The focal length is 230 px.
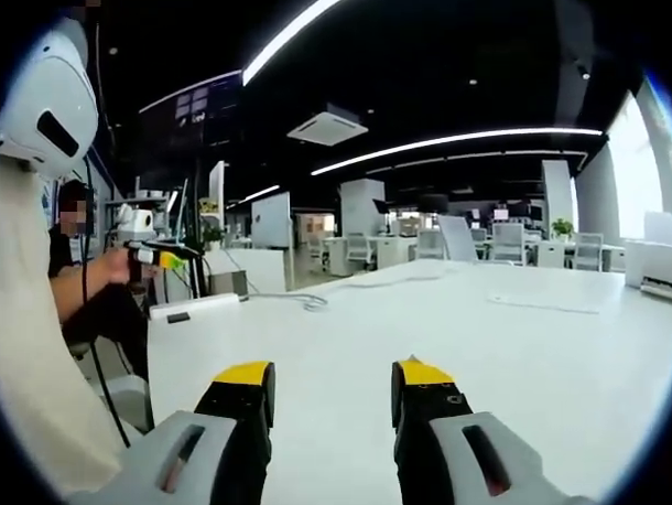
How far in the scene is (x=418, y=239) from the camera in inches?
142.84

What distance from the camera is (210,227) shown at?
2907 millimetres

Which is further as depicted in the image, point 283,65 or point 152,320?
point 283,65

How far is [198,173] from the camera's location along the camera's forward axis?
858 millimetres

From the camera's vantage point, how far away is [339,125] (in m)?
2.997

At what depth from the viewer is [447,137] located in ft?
11.097

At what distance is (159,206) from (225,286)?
304.4cm

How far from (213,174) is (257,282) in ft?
7.867

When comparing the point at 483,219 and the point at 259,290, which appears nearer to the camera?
the point at 259,290

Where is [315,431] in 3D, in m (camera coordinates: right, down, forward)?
(-0.016, 0.143, 0.144)

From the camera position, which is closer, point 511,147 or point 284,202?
point 284,202

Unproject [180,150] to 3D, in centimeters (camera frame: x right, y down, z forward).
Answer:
(-64.6, -43.0, 73.9)

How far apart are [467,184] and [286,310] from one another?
5562 mm

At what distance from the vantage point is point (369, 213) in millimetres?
5103

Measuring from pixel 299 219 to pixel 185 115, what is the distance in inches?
174.26

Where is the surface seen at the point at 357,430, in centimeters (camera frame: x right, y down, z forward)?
(1.8, 14.2, 14.5)

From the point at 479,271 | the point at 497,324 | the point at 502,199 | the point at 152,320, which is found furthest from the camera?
the point at 502,199

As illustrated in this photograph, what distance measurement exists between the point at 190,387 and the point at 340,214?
5.098m

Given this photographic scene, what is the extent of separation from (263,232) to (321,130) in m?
1.739

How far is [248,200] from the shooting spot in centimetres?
489.3

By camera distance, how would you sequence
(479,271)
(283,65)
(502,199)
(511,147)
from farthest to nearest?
(502,199), (511,147), (283,65), (479,271)

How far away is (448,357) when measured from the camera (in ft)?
0.792

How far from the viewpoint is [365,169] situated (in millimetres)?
5003
